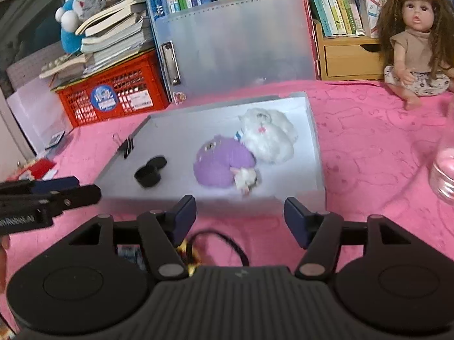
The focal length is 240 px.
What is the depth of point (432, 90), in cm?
34.0
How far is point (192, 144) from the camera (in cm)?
37.4
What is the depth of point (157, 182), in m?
0.312
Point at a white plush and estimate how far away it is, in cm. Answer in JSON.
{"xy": [269, 136], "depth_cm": 27.5}
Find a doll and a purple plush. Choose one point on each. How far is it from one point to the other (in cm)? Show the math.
Doll: pixel (419, 28), depth ≈ 31.0 cm
Purple plush: pixel (221, 154), depth ≈ 28.2 cm
Gap in the image plane ≈ 40.7 cm
Depth gap = 31.0 - 28.2 = 2.8 cm
Distance = sqrt(gap in the image plane^2 + depth gap^2) = sqrt(40.7^2 + 2.8^2) = 40.8 cm
